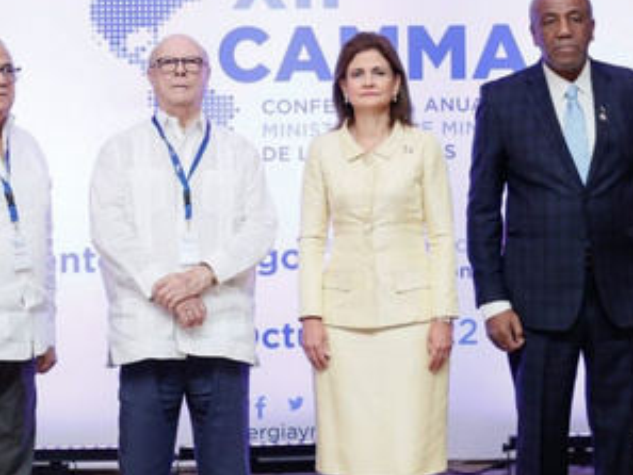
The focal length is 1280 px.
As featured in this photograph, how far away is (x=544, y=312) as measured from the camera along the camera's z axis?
342cm

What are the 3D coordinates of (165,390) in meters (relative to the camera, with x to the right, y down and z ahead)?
(-0.40, 0.40, 3.40)

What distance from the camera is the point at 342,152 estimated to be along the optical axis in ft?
10.8

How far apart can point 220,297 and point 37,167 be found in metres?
0.60

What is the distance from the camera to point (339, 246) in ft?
10.8

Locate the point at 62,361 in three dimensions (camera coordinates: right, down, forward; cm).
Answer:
(-104, 51, 529)

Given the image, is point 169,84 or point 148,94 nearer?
point 169,84

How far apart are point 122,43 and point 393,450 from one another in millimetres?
2651

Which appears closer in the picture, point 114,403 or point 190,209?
point 190,209

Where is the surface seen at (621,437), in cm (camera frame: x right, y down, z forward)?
(84, 55, 349)

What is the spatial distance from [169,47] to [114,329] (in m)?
0.75

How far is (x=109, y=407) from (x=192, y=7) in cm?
168

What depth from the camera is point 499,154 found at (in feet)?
11.5

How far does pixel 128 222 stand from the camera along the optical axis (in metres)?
3.38

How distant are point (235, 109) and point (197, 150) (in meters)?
1.90

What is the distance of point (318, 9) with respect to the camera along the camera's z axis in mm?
5307

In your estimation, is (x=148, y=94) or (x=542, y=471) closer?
(x=542, y=471)

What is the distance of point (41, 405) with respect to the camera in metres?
5.32

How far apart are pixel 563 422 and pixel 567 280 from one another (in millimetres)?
406

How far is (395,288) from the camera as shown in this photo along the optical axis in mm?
3208

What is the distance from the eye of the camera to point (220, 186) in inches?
134
